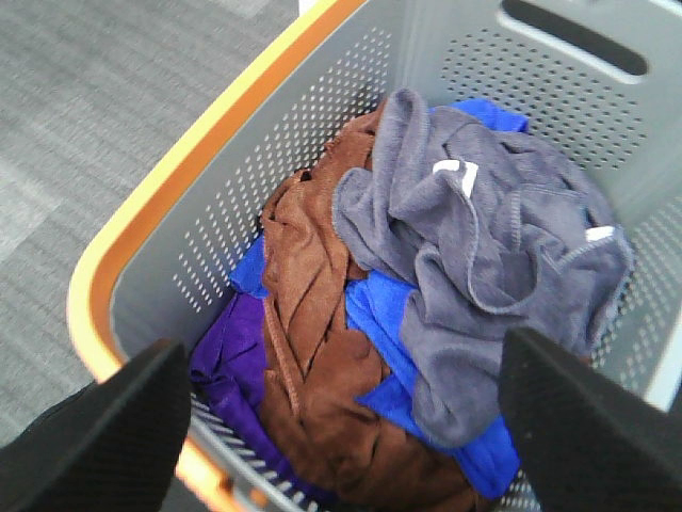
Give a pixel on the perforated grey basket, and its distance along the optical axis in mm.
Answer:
(321,118), 404 mm

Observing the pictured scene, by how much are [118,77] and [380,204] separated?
51.93 inches

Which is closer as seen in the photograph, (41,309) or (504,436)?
(504,436)

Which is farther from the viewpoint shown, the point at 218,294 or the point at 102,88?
the point at 102,88

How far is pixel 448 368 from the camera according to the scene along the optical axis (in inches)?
13.11

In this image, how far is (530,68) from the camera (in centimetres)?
42.8

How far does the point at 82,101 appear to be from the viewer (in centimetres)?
141.1

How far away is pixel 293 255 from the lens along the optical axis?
37.2 centimetres

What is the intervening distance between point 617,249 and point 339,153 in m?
0.223

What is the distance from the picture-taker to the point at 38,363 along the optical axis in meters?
1.114

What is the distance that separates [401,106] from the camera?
0.401 m

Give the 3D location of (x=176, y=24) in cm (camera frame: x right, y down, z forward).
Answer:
(-47.1, -60.5, 153.6)

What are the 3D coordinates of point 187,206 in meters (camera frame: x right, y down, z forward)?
(-0.085, -0.015, 0.294)

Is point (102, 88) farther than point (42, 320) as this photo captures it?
Yes

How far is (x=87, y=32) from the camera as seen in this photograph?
1518mm

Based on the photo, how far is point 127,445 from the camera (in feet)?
0.290

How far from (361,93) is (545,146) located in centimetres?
16.2

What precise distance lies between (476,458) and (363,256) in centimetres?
14.7
